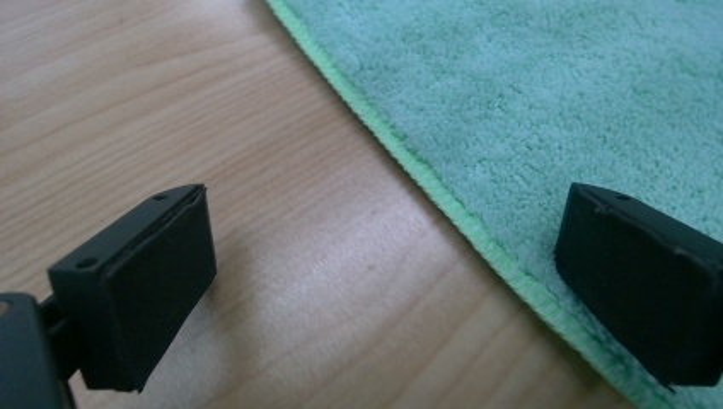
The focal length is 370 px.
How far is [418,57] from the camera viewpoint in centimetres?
12.8

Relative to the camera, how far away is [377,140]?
0.380 ft

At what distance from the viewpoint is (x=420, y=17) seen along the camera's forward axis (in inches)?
5.26

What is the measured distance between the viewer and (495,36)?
0.121 meters

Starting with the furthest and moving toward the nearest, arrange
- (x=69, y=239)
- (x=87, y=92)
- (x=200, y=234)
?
(x=87, y=92) > (x=69, y=239) > (x=200, y=234)

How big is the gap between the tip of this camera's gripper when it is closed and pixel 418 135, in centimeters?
2.5

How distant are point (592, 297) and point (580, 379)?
0.081 ft

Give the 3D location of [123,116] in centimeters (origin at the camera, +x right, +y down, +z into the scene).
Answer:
(-7.9, -2.9, 12.1)

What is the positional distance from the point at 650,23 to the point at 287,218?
0.145 m

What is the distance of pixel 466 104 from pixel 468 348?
6.7 centimetres

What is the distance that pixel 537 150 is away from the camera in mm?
100

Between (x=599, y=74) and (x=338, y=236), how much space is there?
10.2cm

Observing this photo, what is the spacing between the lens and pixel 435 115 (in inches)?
4.28

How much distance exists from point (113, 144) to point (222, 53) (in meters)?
0.048

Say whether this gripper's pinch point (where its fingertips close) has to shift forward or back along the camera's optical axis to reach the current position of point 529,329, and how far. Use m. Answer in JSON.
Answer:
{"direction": "back", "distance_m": 0.019}

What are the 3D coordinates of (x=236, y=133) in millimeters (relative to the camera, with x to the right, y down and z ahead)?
(-40, -23, 118)

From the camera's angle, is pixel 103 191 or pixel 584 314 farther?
pixel 103 191

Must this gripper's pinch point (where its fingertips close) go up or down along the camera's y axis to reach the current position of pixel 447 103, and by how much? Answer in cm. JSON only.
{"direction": "up", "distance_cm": 3.2}

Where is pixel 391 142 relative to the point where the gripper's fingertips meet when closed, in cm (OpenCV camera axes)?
(-0.1, -2.1, 0.2)

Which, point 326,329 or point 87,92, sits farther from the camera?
point 87,92

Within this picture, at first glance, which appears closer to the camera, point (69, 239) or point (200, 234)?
point (200, 234)

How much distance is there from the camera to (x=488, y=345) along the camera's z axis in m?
0.091

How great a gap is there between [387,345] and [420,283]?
1.8 cm

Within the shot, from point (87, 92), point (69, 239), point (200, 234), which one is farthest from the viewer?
point (87, 92)

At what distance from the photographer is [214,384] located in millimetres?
89

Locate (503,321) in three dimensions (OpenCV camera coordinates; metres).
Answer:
(0.036, 0.030, 0.093)

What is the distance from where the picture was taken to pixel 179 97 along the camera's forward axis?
124mm
